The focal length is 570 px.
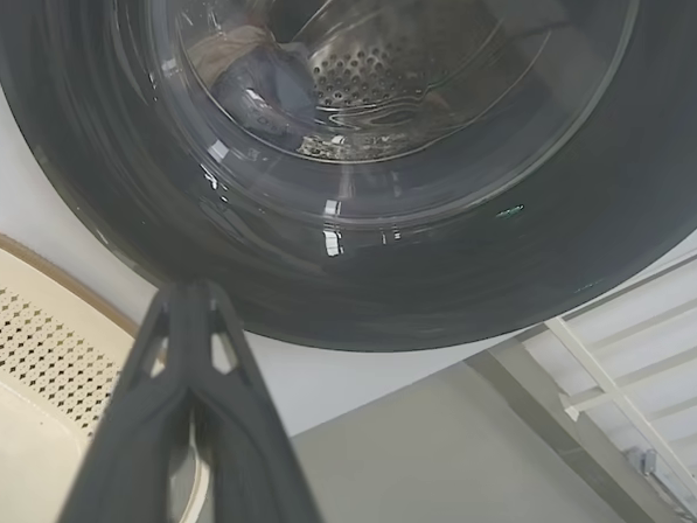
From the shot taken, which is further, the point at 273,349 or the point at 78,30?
the point at 273,349

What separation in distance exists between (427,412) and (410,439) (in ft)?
0.438

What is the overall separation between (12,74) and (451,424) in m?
1.146

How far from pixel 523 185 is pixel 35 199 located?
367 mm

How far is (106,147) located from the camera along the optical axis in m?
0.358

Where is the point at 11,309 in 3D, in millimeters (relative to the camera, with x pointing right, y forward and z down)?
(-294, 462, 48)

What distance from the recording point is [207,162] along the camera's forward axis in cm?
42.5

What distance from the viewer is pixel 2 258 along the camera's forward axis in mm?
430

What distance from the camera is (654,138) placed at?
1.258ft

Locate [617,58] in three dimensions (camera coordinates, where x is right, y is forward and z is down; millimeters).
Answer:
(156, 368, -120)

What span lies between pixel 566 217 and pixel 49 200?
14.98 inches

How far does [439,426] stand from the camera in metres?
1.240

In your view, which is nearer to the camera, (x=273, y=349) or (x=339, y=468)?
(x=273, y=349)

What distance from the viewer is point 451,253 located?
438mm

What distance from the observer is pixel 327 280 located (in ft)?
1.435

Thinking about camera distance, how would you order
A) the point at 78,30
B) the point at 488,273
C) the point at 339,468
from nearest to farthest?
the point at 78,30 < the point at 488,273 < the point at 339,468

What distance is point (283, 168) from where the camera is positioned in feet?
1.475
